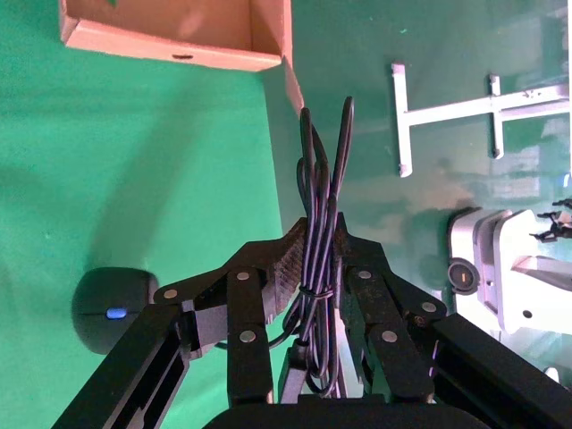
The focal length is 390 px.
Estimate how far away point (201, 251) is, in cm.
37.4
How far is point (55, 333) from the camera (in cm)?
30.2
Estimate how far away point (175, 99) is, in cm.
35.2
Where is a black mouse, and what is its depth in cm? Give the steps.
Position in the image: (115, 290)
Opposite edges: (78, 334), (134, 269)
Apparent span = √((134 − 78)² + (334 − 269)²) = 86 px
Real span ≈ 6.6 cm
Depth = focal length × real span ÷ apparent span = 390 × 6.6 ÷ 86 = 29.9 cm
